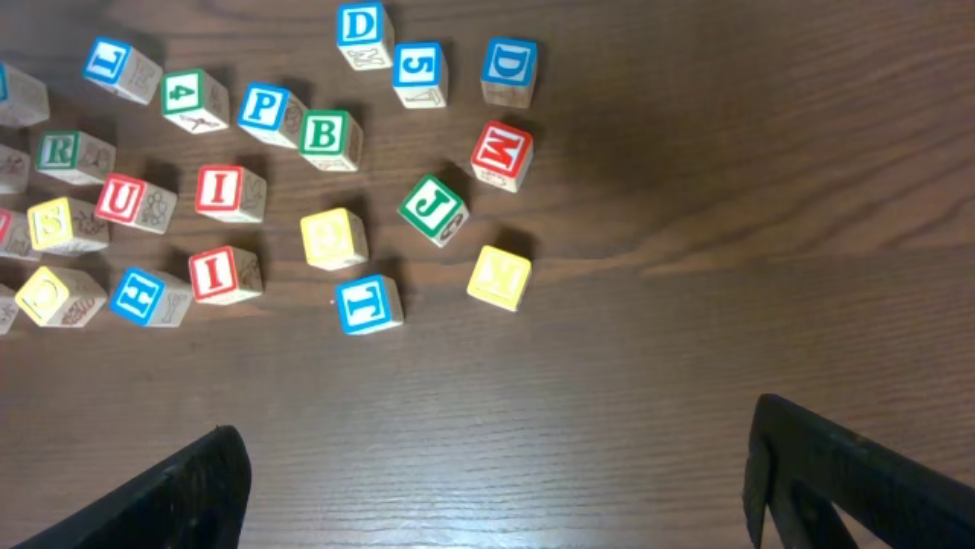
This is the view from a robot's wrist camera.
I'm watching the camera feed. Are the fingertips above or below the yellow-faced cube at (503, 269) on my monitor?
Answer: below
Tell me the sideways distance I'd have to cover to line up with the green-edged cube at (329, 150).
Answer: left: 98 mm
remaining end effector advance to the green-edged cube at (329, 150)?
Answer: 242 mm
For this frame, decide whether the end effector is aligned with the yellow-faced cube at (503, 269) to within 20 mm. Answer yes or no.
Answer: no
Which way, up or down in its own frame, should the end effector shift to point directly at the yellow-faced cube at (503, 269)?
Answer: down
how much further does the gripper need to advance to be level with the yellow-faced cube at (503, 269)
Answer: 191 mm
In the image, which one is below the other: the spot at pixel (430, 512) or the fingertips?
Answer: the spot at pixel (430, 512)
